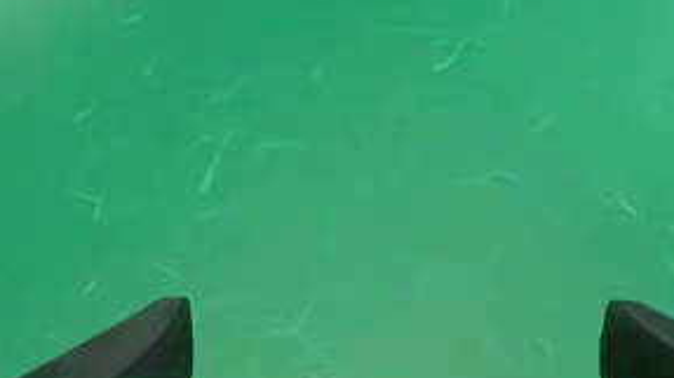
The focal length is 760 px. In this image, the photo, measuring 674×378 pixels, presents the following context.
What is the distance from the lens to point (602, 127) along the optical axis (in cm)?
27.6

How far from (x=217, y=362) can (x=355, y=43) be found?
131 millimetres

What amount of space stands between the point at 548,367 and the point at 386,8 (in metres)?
0.15

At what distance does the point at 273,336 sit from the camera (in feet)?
0.74

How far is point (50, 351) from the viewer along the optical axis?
0.22 metres

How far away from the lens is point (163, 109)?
263 millimetres

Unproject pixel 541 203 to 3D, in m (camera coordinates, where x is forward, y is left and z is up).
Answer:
(0.258, -0.068, -0.005)

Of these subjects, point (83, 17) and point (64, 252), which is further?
point (83, 17)

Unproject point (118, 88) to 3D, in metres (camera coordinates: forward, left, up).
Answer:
(0.266, 0.077, 0.036)

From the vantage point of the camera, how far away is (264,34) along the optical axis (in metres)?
0.28

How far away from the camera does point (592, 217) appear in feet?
0.84

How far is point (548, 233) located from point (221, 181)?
0.356 feet

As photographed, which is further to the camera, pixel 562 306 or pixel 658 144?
pixel 658 144

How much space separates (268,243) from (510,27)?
5.21 inches

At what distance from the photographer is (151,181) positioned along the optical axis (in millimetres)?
248

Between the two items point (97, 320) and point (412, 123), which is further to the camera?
point (412, 123)

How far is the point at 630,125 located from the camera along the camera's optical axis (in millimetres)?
278

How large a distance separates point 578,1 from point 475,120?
0.259 ft

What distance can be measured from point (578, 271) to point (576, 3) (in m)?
0.12

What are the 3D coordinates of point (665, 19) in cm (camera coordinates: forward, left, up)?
(30.9, -13.0, 6.7)

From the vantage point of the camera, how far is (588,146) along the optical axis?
10.67 inches
